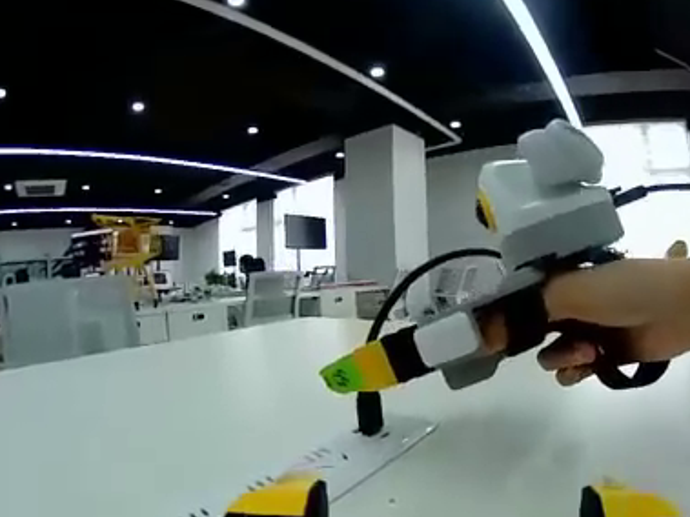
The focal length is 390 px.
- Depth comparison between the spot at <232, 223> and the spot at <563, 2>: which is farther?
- The spot at <232, 223>
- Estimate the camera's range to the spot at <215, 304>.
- 217 cm
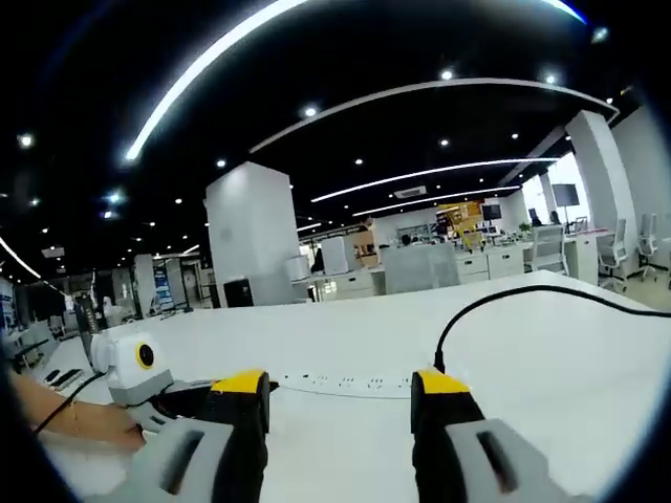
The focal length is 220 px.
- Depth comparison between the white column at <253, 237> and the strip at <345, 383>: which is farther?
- The white column
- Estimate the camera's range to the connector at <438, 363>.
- 23 cm
